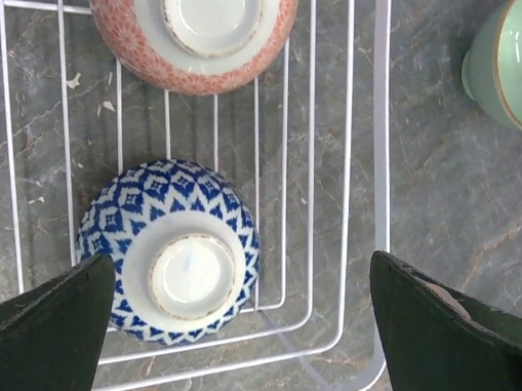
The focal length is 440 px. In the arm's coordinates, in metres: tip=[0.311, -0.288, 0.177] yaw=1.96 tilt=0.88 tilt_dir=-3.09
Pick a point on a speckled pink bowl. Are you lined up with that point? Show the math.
Speckled pink bowl: pixel (193, 17)
Where the gripper would land, going straight down: (180, 235)
Gap right in the picture ≈ 0.001 m
Gap up in the picture ≈ 0.101 m
Picture right, in the arm's axes = (cos(yaw), sin(yaw)) = (cos(1.96), sin(1.96)) = (-0.379, 0.925)
Picture up, in the arm's axes = (-sin(yaw), cos(yaw)) = (-0.925, -0.379)
Move = gap right × picture right + gap up × picture up = 0.001 × (-0.379, 0.925) + 0.101 × (-0.925, -0.379) = (-0.094, -0.037) m
New position = tip + move = (0.311, -0.288) + (-0.094, -0.037) = (0.217, -0.325) m
Length of the move = √((-0.094)² + (-0.037)²) = 0.101 m
Lined up (within 0.02 m)? 0.101 ≥ 0.02, so no
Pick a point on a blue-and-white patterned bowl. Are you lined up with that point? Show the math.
Blue-and-white patterned bowl: pixel (169, 252)
Where the gripper would land, going straight down: (180, 235)
Gap right in the picture ≈ -0.007 m
Gap up in the picture ≈ -0.008 m
Picture right, in the arm's axes = (cos(yaw), sin(yaw)) = (cos(1.96), sin(1.96)) = (-0.379, 0.925)
Picture up, in the arm's axes = (-sin(yaw), cos(yaw)) = (-0.925, -0.379)
Move = gap right × picture right + gap up × picture up = -0.007 × (-0.379, 0.925) + (-0.008) × (-0.925, -0.379) = (0.010, -0.003) m
New position = tip + move = (0.311, -0.288) + (0.010, -0.003) = (0.321, -0.291) m
Length of the move = √(0.010² + (-0.003)²) = 0.010 m
Lined up (within 0.02 m)? 0.010 < 0.02, so yes
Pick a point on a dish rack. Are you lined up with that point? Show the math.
Dish rack: pixel (384, 166)
Where the gripper would land, going straight down: (180, 235)
Gap right in the picture ≈ 0.102 m
Gap up in the picture ≈ 0.035 m
Picture right, in the arm's axes = (cos(yaw), sin(yaw)) = (cos(1.96), sin(1.96)) = (-0.379, 0.925)
Picture up, in the arm's axes = (-sin(yaw), cos(yaw)) = (-0.925, -0.379)
Move = gap right × picture right + gap up × picture up = 0.102 × (-0.379, 0.925) + 0.035 × (-0.925, -0.379) = (-0.071, 0.081) m
New position = tip + move = (0.311, -0.288) + (-0.071, 0.081) = (0.240, -0.207) m
Length of the move = √((-0.071)² + 0.081²) = 0.108 m
Lined up (within 0.02 m)? 0.108 ≥ 0.02, so no
